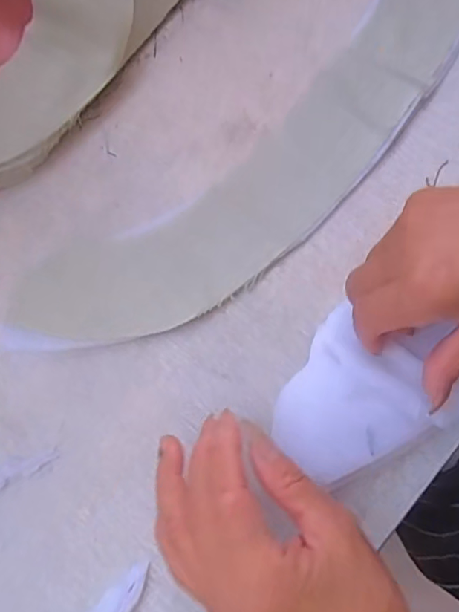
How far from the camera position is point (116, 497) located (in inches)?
12.22

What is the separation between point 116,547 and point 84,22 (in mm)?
314

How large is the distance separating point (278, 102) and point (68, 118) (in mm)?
136

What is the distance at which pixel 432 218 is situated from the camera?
22.9 cm

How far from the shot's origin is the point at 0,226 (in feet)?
1.11

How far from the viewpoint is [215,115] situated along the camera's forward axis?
34.1 centimetres

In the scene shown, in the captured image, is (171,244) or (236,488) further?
(171,244)

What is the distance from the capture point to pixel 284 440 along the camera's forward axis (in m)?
0.30

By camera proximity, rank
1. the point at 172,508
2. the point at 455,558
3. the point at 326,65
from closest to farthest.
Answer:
the point at 172,508, the point at 326,65, the point at 455,558

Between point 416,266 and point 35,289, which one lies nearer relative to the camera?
point 416,266

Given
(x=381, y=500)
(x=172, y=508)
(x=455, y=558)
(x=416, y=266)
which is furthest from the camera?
(x=455, y=558)

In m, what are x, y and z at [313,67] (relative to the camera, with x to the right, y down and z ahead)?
(0.057, -0.162, 0.336)

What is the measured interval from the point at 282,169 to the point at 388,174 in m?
0.07

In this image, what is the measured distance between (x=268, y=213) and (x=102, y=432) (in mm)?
167

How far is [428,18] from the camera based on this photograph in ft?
1.09

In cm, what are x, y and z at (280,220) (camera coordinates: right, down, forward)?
(3.3, -5.5, 32.5)

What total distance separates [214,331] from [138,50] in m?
0.20

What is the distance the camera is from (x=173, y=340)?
321 mm

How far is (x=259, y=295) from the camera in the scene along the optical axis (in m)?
0.32

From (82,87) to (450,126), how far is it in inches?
9.51

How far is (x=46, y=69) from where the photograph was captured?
32.4cm

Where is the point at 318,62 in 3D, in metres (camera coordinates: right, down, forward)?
(0.061, -0.166, 0.336)

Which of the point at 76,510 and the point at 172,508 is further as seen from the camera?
the point at 76,510
